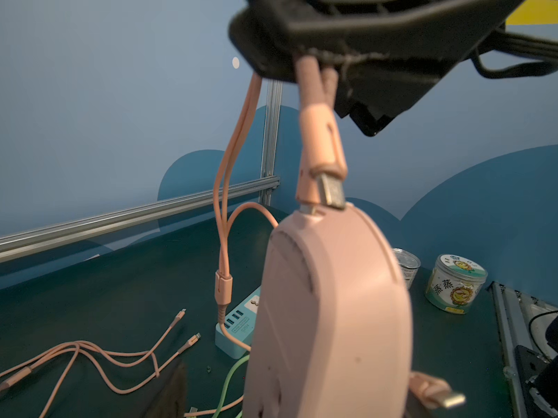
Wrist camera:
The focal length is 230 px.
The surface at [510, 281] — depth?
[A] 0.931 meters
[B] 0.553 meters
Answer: [B] 0.553 meters
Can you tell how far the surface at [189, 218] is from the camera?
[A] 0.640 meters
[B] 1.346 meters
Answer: [A] 0.640 meters
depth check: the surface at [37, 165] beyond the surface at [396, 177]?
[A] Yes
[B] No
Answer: [B] No
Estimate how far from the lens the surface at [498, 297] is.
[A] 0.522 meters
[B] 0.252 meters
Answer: [A] 0.522 meters
